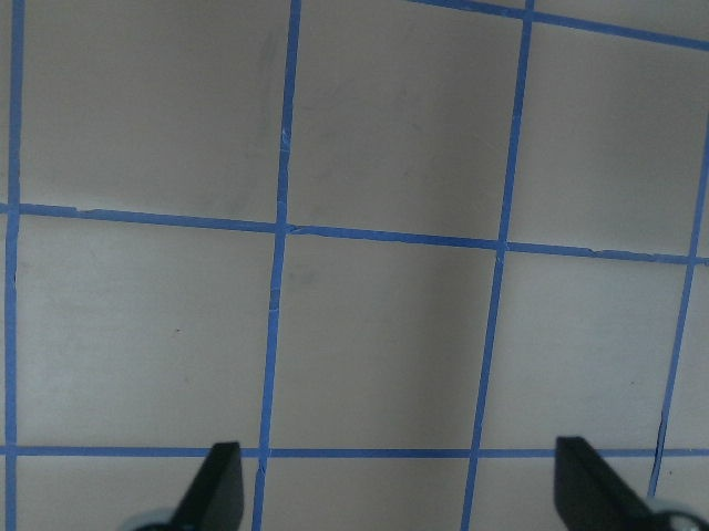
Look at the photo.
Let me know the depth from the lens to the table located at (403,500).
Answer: Close to 0.566 metres.
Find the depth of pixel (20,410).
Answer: Close to 0.490 metres.
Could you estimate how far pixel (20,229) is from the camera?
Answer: It's roughly 0.468 metres from the lens.
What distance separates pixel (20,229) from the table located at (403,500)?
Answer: I'd say 0.475 metres.
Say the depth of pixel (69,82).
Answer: Close to 0.458 metres.
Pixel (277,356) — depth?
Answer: The depth is 0.522 metres.
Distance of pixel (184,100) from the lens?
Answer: About 0.476 metres from the camera.
